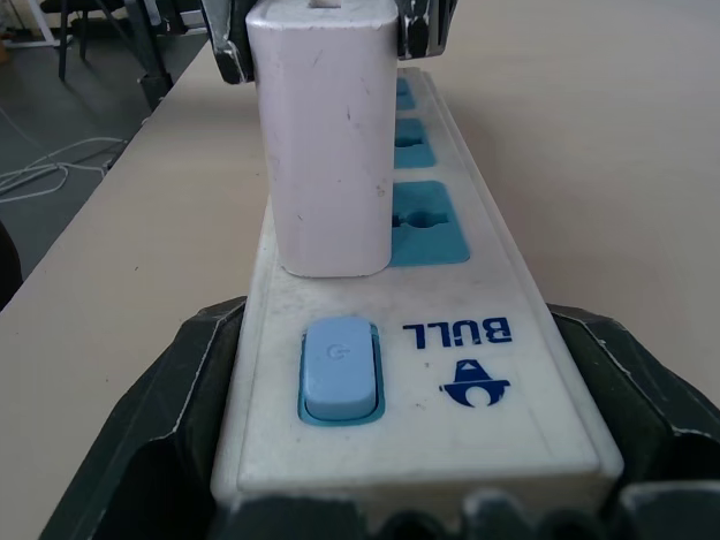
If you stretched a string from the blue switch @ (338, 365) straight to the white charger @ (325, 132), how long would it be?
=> 3.6 centimetres
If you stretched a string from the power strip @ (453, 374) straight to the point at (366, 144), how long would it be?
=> 3.9 centimetres
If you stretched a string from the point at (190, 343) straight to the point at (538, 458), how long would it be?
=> 5.5 centimetres
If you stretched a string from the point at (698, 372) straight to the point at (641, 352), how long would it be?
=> 6.9 centimetres
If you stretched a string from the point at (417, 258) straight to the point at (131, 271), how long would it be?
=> 11.3 centimetres
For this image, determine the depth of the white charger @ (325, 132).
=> 7.2 centimetres
